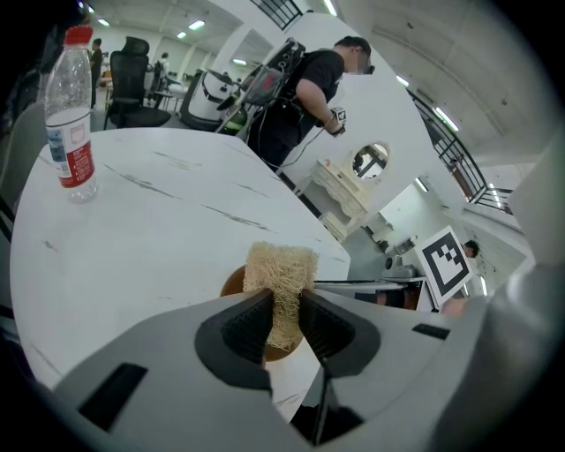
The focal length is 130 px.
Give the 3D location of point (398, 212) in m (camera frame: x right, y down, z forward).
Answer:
(3.019, -0.289, 2.870)

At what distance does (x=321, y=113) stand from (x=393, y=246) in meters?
4.03

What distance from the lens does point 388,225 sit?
307.2 cm

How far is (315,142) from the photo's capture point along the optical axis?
1968 mm

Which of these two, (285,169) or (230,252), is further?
(285,169)

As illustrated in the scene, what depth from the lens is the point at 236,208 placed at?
0.897 feet

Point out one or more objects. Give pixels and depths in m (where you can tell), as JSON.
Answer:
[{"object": "sponge", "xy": [280, 273], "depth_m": 0.095}, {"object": "bowl", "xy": [234, 284]}]

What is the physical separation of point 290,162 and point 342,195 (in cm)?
118.9

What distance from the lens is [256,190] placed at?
0.36 metres

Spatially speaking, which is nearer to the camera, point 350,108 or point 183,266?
point 183,266

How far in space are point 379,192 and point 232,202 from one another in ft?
6.95

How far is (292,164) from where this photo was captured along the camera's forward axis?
7.556ft

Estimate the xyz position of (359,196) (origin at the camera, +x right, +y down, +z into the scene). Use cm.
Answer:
(110.6, -39.3, 177.4)

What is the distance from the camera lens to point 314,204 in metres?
2.13

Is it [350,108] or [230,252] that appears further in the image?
[350,108]

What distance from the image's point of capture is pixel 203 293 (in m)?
0.15

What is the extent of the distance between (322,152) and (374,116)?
978 mm

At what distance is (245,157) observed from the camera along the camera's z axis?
0.45 metres
